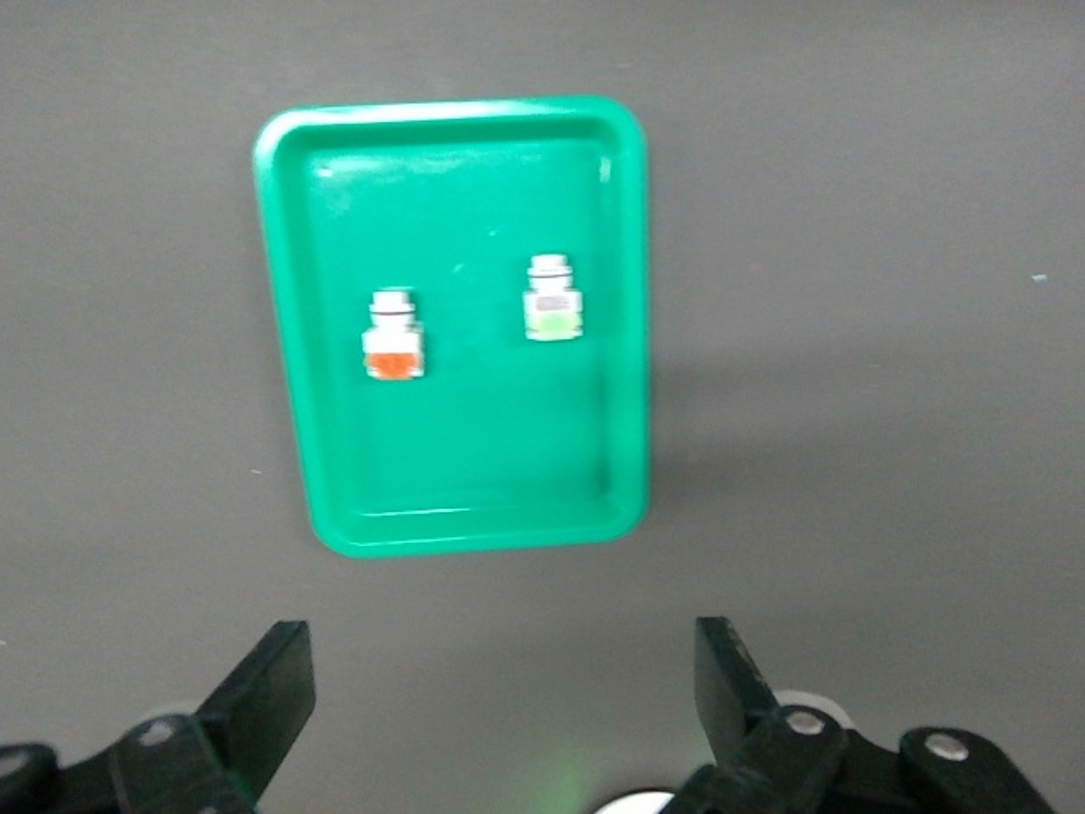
### Is the white bottle's width under 2.1 cm? Return a boolean.
False

### Is the tray's width under 60 cm? Return a boolean.
True

### Depth estimate for the white bottle, please. Answer in cm. Leave out the unit.
47.7

